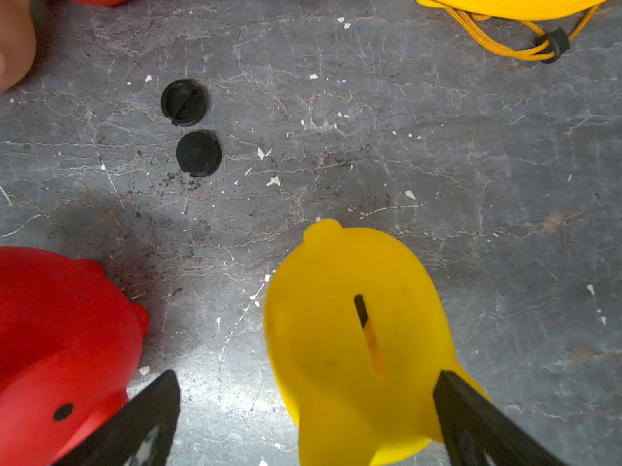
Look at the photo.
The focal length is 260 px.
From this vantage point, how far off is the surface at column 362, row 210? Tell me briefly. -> Roughly 213mm.
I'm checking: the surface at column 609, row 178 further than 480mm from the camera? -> no
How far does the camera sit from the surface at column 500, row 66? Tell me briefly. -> Depth: 224mm.
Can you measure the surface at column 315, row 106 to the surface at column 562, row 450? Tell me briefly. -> Best guess: 321mm.
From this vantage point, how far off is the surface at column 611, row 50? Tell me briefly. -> About 226mm from the camera.
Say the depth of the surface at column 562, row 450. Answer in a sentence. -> The camera is 201mm from the surface at column 562, row 450.
